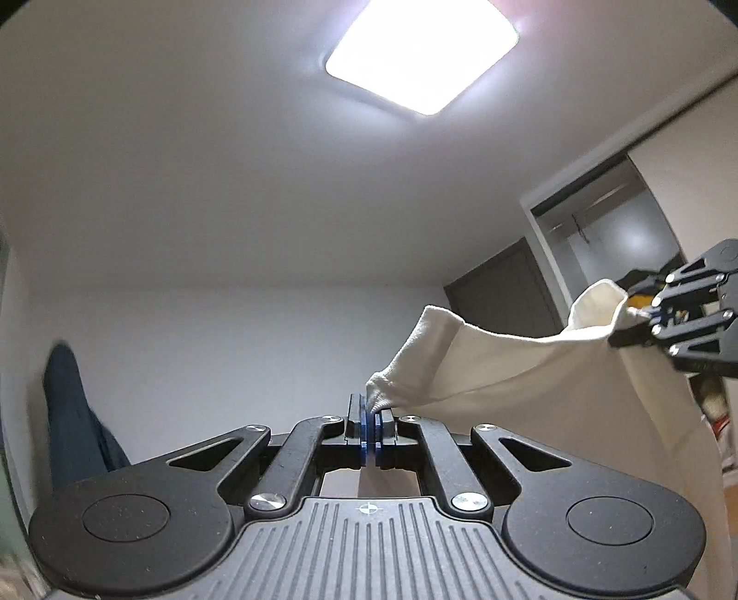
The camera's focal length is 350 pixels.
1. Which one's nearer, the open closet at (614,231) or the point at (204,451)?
Going with the point at (204,451).
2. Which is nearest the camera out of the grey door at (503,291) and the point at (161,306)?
It looks like the point at (161,306) is nearer.
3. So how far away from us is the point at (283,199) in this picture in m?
It's 1.47m away.
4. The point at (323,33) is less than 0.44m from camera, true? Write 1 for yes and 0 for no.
0
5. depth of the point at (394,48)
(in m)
The depth is 0.76m.
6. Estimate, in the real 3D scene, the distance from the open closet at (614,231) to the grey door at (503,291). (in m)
Just about 1.13m.
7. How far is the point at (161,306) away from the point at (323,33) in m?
Looks like 1.56m.
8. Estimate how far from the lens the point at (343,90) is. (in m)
Close to 1.02m.
